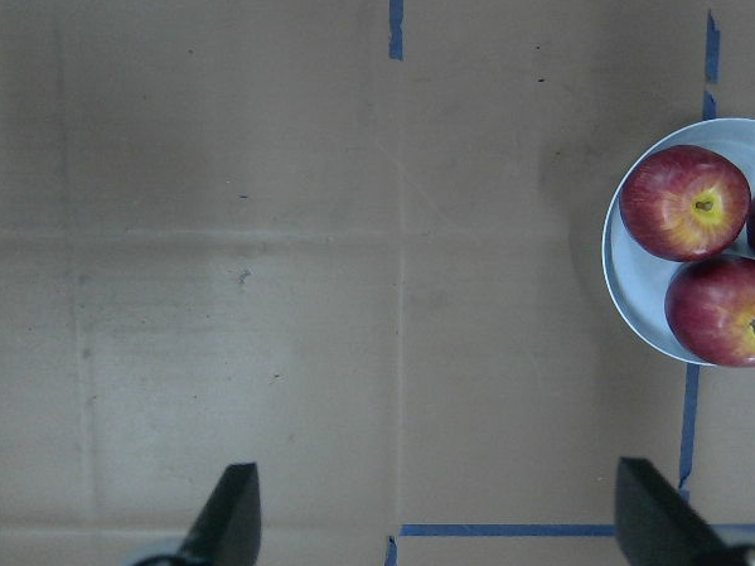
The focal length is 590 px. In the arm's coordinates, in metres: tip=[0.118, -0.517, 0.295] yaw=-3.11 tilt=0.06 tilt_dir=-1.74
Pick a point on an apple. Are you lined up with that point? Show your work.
Apple: at (686, 197)
Spot straight below the gripper: (405, 322)
Gap right in the picture ≈ 0.181 m
Gap up in the picture ≈ 0.086 m
Picture right, in the arm's axes = (cos(yaw), sin(yaw)) = (cos(-3.11), sin(-3.11)) = (-1.000, -0.032)
Picture up, in the arm's axes = (-sin(yaw), cos(yaw)) = (0.032, -1.000)
Move = gap right × picture right + gap up × picture up = 0.181 × (-1.000, -0.032) + 0.086 × (0.032, -1.000) = (-0.178, -0.092) m
Target = tip + move = (0.118, -0.517) + (-0.178, -0.092) = (-0.060, -0.609) m
Distance to move = √((-0.178)² + (-0.092)²) = 0.200 m
Lined up (within 0.02 m)? 0.200 ≥ 0.02, so no
